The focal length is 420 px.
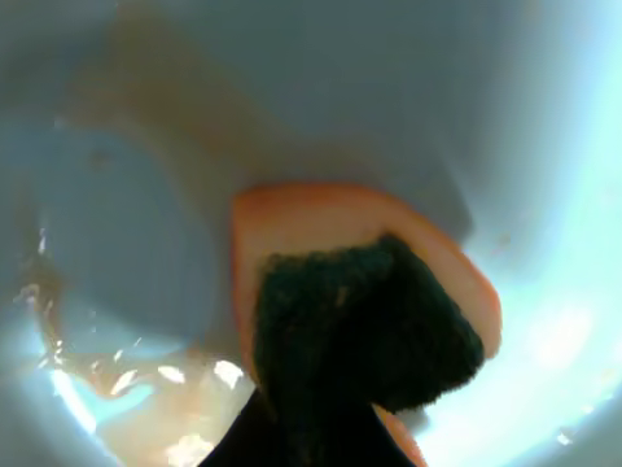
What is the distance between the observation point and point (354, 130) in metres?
0.086

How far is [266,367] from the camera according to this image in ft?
0.261

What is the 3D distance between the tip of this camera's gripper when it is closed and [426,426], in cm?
4.9

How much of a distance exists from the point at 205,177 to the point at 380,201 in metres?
0.037

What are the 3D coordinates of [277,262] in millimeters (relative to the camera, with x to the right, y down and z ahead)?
(-6, 6, 80)

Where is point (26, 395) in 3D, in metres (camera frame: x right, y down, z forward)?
(-0.062, 0.035, 0.090)

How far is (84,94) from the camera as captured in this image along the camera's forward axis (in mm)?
73

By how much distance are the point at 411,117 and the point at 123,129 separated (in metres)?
0.056

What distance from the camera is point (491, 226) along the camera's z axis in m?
0.102

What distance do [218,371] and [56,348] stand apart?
35 millimetres

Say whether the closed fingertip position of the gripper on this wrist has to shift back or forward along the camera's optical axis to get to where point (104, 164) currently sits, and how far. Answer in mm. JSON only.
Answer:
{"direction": "back", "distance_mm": 17}

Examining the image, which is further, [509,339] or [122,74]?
[509,339]

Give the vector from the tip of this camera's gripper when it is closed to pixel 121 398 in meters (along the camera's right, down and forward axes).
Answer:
(-0.042, 0.004, 0.000)

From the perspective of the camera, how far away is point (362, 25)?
0.076 m

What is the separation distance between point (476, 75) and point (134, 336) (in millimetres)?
91

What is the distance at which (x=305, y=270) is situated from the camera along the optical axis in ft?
0.261

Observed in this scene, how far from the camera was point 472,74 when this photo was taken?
0.280 ft

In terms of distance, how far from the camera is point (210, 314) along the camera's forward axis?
0.303ft

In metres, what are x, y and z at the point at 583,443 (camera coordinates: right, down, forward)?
(0.087, 0.067, 0.133)

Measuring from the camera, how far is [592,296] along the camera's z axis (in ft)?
0.383

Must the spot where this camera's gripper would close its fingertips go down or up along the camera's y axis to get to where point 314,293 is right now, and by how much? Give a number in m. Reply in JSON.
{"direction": "up", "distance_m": 0.023}

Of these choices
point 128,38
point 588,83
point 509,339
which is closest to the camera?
point 128,38

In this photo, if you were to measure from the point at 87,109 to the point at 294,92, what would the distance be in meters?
0.038

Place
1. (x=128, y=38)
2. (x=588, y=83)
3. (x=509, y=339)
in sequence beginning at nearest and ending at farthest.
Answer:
(x=128, y=38) < (x=588, y=83) < (x=509, y=339)

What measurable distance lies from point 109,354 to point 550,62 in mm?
113
